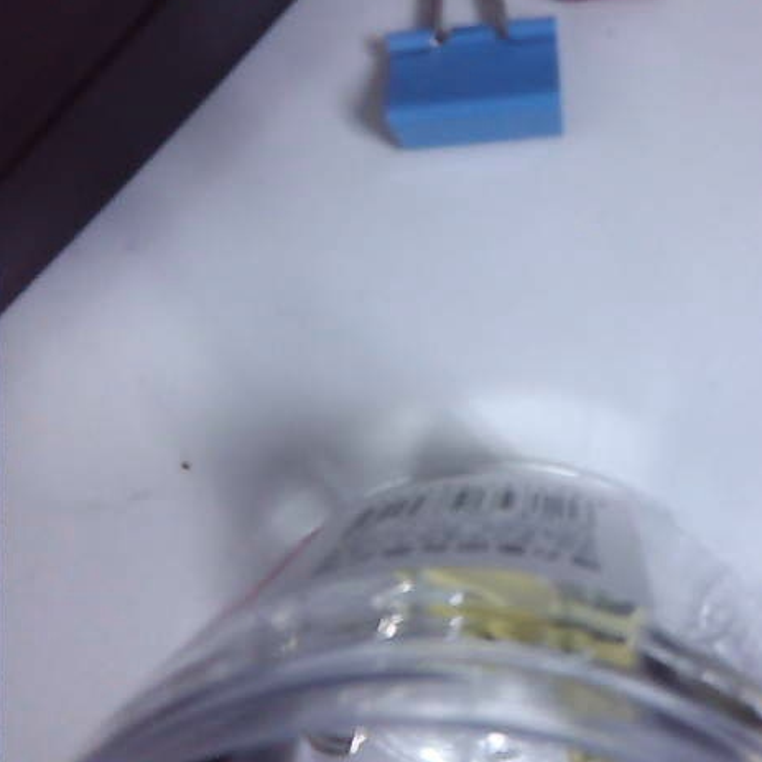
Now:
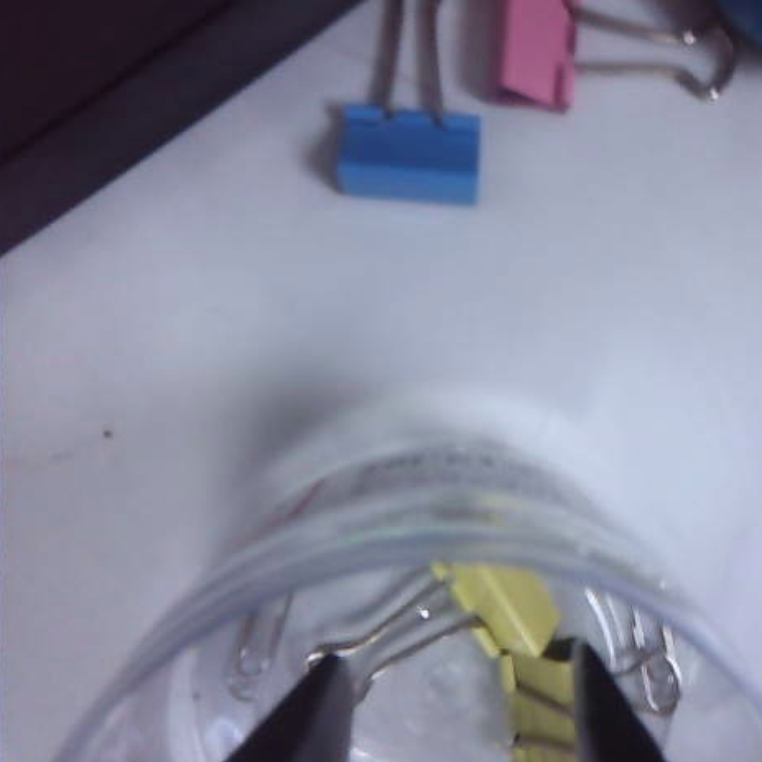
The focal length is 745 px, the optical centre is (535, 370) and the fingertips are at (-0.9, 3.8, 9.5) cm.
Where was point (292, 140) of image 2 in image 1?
[332, 91]
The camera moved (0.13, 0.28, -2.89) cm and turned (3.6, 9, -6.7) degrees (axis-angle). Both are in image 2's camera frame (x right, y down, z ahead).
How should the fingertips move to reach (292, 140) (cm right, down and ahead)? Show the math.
Match in image 1: (332, 91)
Lens distortion: small
Corrected for the turn = (332, 91) rotated by (-3.6, -9, 6.7) degrees = (239, 101)
Shift in x = 239 - 292 = -53 px
Pixels from centre = 239 - 535 = -296 px
Depth = (focal length · move right - pixels from centre · move ahead) / shift = (745 · 0.13 - (-296) · (-2.89)) / (-53) = (96.85 - 855.44) / (-53) = -758.59 / (-53) = 14.3 cm
Right of the camera = (x - centre x) · depth / focal length = (292 - 535) · 14.3 / 745 = -4.7 cm
Down from the camera = (y - centre y) · depth / focal length = (140 - 370) · 14.3 / 745 = -4.4 cm
Offset = (right, down, depth) - fingertips = (-4.7, -4.4, 14.3) - (-0.9, 3.8, 9.5) = (-3.8, -8.2, 4.8) cm
If I closed now, would that point be between the fingertips? no
